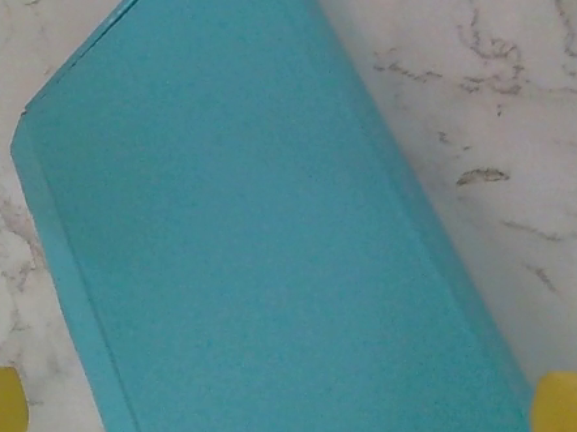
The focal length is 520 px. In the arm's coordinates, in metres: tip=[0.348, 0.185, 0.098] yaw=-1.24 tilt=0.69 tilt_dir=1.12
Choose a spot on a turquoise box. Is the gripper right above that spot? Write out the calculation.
Turquoise box: at (289, 342)
Where the gripper would land: (379, 336)
Gap right in the image ~ -0.028 m
Gap up in the image ~ -0.005 m
Image right, in the arm's axes = (cos(yaw), sin(yaw)) = (cos(-1.24), sin(-1.24)) = (0.325, -0.946)
Image up, in the arm's axes = (-sin(yaw), cos(yaw)) = (0.946, 0.325)
Move = gap right * image right + gap up * image up = -0.028 * (0.325, -0.946) + (-0.005) * (0.946, 0.325) = (-0.014, 0.025) m
Goal = tip + move = (0.348, 0.185) + (-0.014, 0.025) = (0.334, 0.210) m
Distance to move = sqrt((-0.014)**2 + 0.025**2) = 0.029 m
Lined up (within 0.02 m)? 0.029 >= 0.02, so no
